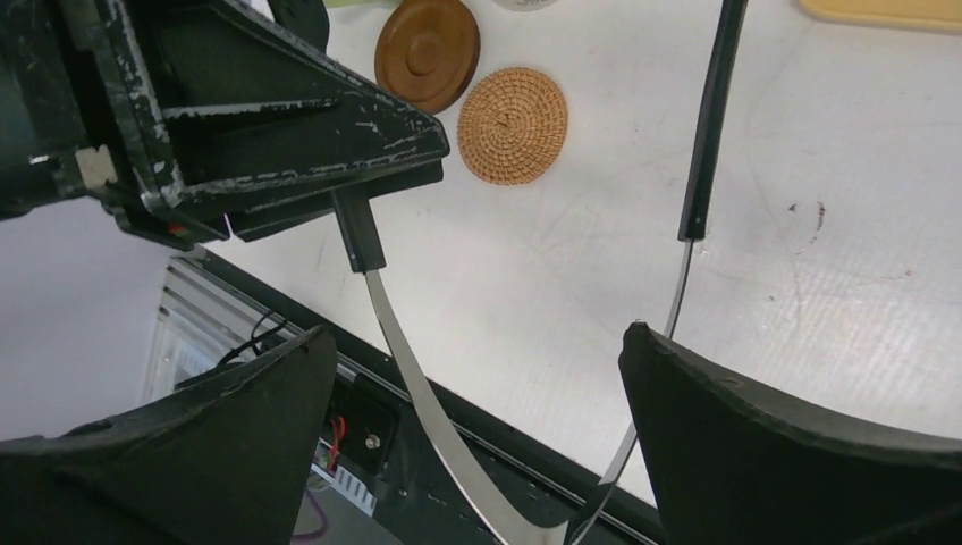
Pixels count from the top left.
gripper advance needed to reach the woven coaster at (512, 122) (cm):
27.4
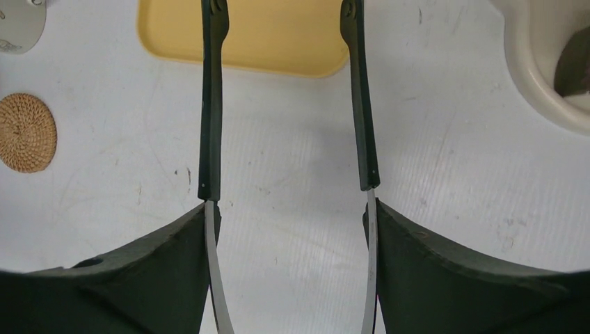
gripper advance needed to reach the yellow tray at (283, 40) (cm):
18.9
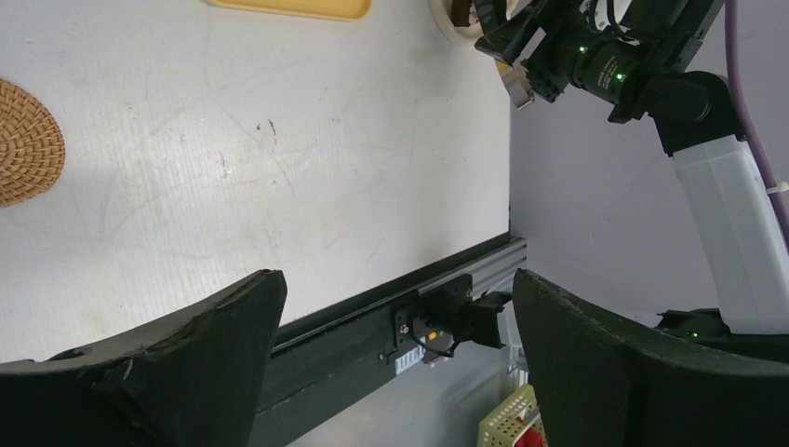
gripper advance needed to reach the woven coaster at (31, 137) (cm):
16.5
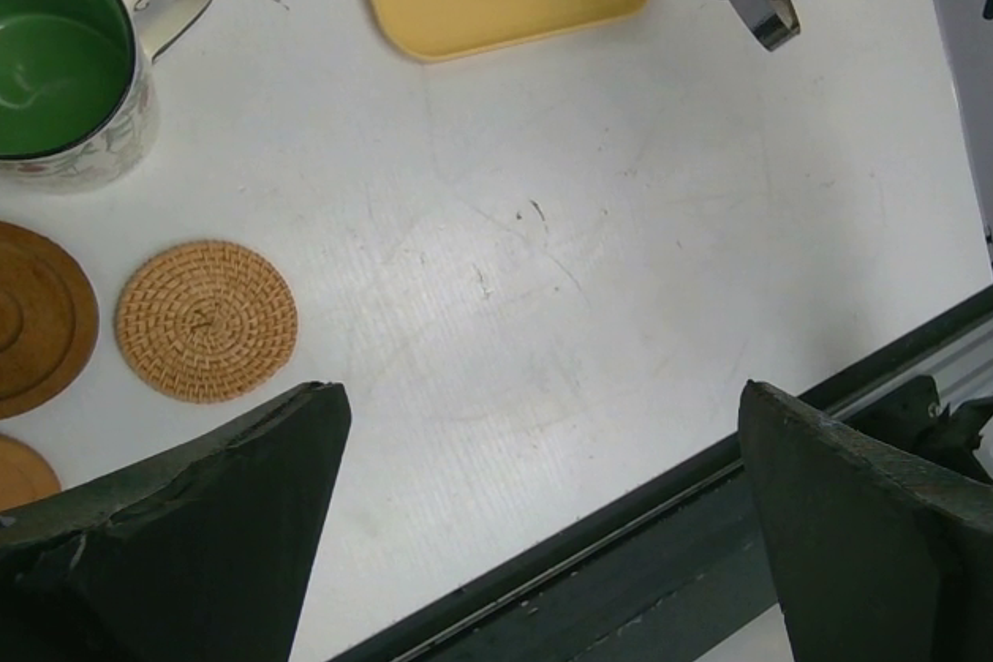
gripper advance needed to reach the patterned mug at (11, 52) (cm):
26.0
